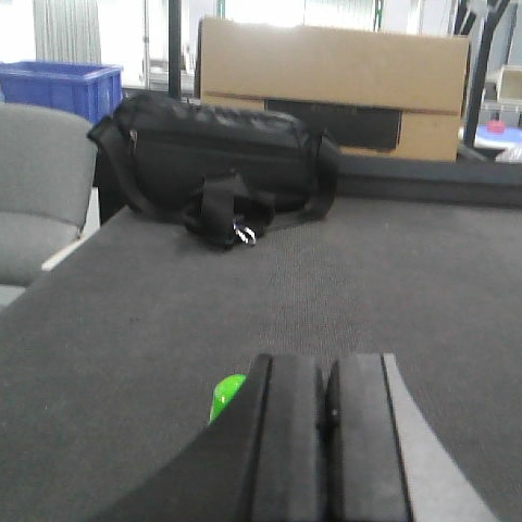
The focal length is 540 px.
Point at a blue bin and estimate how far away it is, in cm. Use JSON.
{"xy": [87, 91], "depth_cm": 138.0}
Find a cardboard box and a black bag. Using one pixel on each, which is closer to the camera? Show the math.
Cardboard box: at (385, 91), depth ≈ 90.9 cm
Black bag: at (235, 163), depth ≈ 77.5 cm
Depths: 77.5 < 90.9
Closer: black bag
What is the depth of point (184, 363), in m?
0.418
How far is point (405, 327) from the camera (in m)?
0.498
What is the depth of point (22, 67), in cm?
159.6
